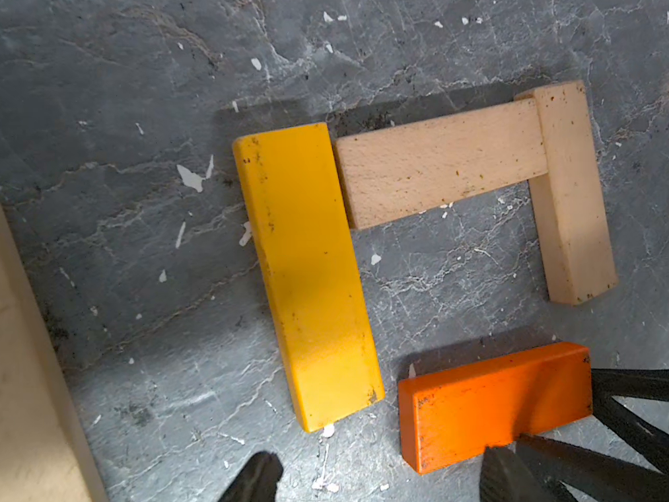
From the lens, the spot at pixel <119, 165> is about 139 mm away.
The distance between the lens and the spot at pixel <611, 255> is 187 mm.
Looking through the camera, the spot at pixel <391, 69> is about 166 mm away.
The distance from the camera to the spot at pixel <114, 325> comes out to 140 mm.
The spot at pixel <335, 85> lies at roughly 160 mm from the camera.
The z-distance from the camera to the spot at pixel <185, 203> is 145 mm.
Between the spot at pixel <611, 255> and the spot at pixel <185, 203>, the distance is 177 mm.
